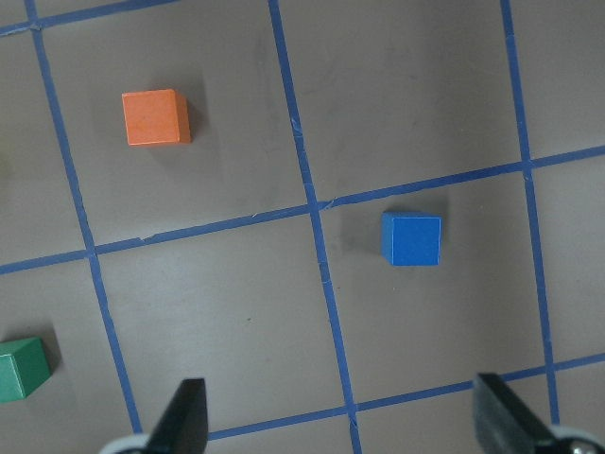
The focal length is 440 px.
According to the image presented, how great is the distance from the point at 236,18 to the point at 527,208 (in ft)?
1.218

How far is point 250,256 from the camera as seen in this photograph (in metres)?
0.483

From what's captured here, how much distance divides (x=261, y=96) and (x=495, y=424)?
39.8 cm

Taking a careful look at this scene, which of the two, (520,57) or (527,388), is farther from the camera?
(527,388)

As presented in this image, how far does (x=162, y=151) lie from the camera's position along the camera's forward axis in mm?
464

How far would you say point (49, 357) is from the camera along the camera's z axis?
1.611ft

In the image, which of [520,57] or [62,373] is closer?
[520,57]

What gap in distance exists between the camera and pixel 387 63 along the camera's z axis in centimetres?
45.9

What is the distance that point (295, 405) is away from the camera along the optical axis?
0.508 m

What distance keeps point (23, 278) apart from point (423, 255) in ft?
1.407

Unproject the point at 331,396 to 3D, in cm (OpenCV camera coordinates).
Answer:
(3.1, 19.6, 50.8)

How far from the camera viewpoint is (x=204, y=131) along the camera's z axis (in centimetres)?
46.3

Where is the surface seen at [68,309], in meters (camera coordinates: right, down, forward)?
(-0.260, 0.091, 0.484)

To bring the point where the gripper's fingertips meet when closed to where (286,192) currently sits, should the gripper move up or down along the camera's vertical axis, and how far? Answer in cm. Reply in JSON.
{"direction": "up", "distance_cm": 9.5}

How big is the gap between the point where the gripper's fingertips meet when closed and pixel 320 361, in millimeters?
355

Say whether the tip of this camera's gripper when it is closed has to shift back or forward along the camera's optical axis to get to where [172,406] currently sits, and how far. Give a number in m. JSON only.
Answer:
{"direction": "back", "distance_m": 0.034}

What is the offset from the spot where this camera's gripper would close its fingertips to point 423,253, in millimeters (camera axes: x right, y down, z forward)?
(107, -31, 278)

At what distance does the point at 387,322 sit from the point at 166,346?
249 mm

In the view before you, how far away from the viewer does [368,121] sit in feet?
1.530

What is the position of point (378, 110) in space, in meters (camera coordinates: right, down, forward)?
(0.078, -0.123, 0.465)

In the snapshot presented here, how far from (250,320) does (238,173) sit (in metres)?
0.163

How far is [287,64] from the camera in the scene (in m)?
0.456

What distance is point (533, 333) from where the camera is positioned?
50.5cm

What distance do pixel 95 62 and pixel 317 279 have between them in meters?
0.324
